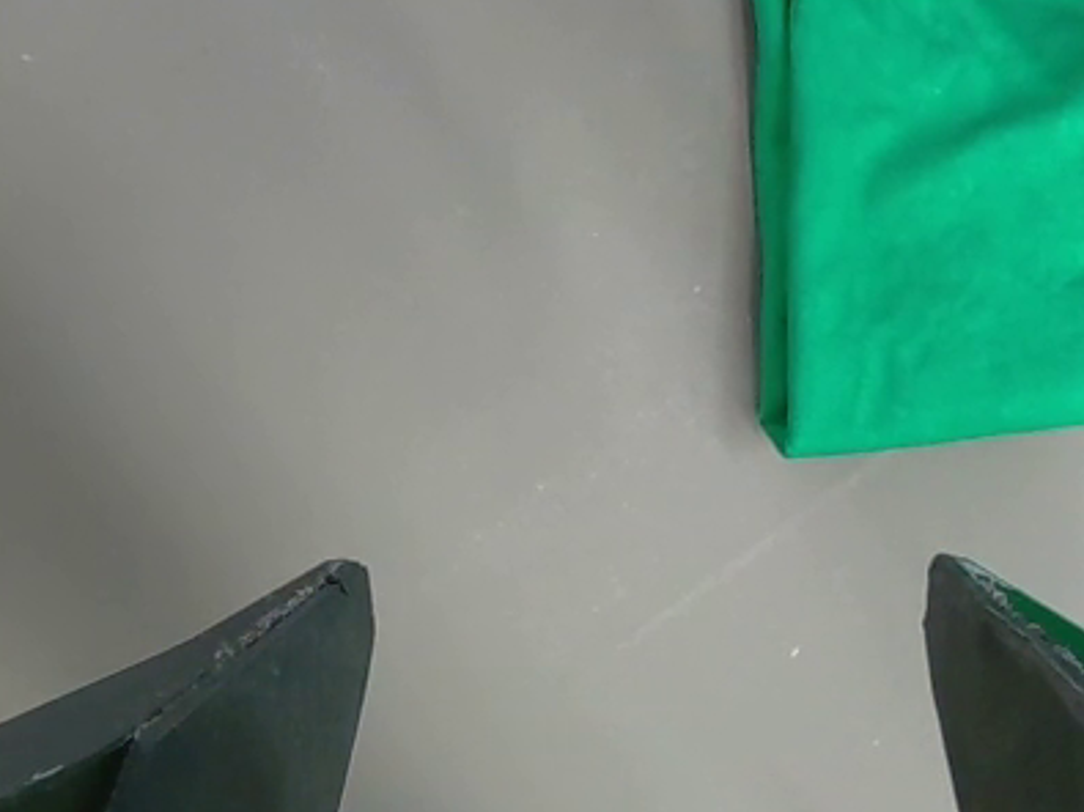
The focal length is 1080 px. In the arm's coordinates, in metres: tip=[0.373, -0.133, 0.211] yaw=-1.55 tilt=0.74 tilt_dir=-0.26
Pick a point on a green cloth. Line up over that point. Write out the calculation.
Green cloth: at (1046, 212)
Where the gripper would land: (503, 414)
Offset right in the image ≈ 0.173 m
Offset up in the image ≈ 0.061 m
Image right, in the arm's axes = (cos(yaw), sin(yaw)) = (cos(-1.55), sin(-1.55)) = (0.021, -1.000)
Image up, in the arm's axes = (-sin(yaw), cos(yaw)) = (1.000, 0.021)
Move = offset right × image right + offset up × image up = 0.173 × (0.021, -1.000) + 0.061 × (1.000, 0.021) = (0.065, -0.172) m
Goal = tip + move = (0.373, -0.133) + (0.065, -0.172) = (0.438, -0.305) m
Distance to move = √(0.065² + (-0.172)²) = 0.184 m
Lined up already (within 0.02 m)? 0.184 ≥ 0.02, so no
